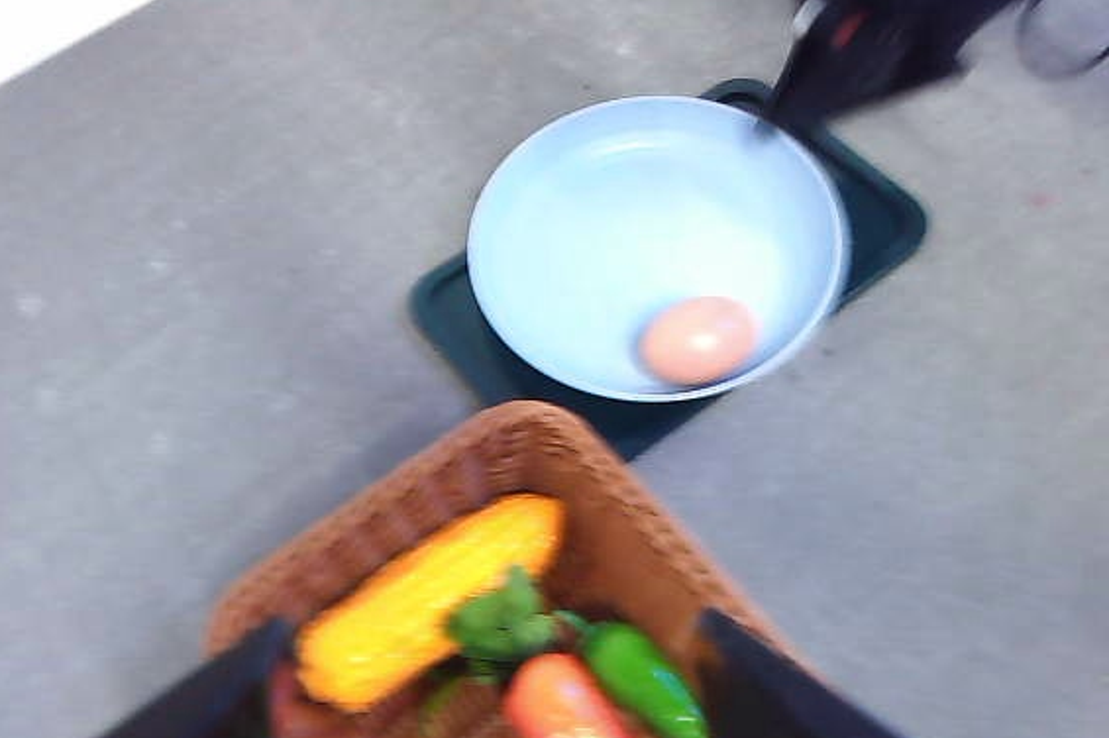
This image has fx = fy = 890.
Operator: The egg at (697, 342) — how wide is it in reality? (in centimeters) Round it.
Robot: 6 cm.
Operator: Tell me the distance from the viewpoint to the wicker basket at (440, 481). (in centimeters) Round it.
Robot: 42 cm.
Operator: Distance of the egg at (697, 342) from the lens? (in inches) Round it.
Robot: 19 in.
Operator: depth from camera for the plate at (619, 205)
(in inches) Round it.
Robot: 21 in.
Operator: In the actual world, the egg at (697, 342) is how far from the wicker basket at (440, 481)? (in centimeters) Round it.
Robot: 16 cm.
